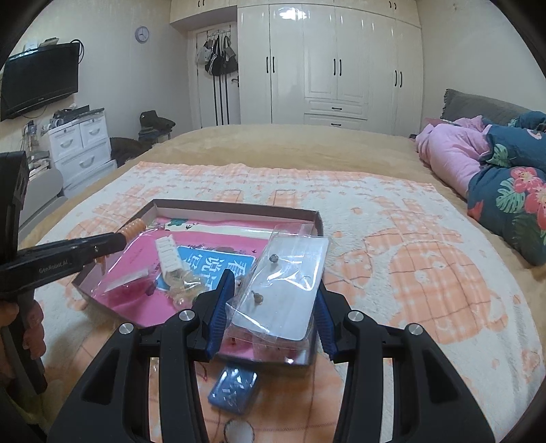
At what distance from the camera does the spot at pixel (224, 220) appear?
34.6 centimetres.
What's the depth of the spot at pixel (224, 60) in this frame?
233.5 centimetres.
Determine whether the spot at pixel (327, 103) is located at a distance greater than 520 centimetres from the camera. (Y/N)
N.
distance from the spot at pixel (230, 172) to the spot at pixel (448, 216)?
56.8 centimetres.
